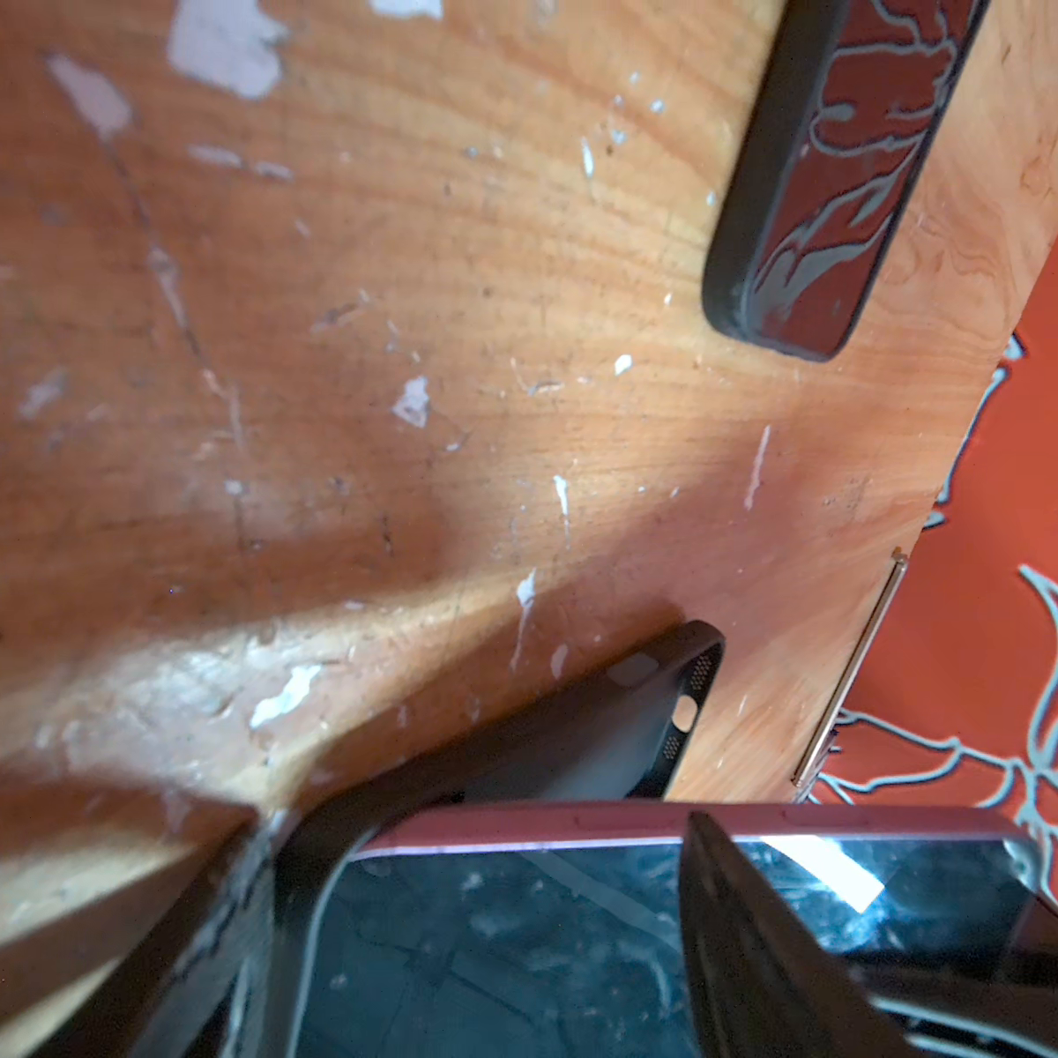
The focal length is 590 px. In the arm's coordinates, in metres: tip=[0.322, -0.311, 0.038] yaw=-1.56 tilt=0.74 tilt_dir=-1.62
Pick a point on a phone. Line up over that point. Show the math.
Phone: pixel (501, 920)
Spot straight below the gripper: (398, 783)
Offset right in the image ≈ 0.007 m
Offset up in the image ≈ -0.023 m
Image right, in the arm's axes = (cos(yaw), sin(yaw)) = (cos(-1.56), sin(-1.56)) = (0.011, -1.000)
Image up, in the arm's axes = (-sin(yaw), cos(yaw)) = (1.000, 0.011)
Move = offset right × image right + offset up × image up = 0.007 × (0.011, -1.000) + (-0.023) × (1.000, 0.011) = (-0.023, -0.007) m
Target = tip + move = (0.322, -0.311) + (-0.023, -0.007) = (0.299, -0.318) m
Length of the move = √((-0.023)² + (-0.007)²) = 0.024 m
Lined up already (within 0.02 m)? 0.024 ≥ 0.02, so no
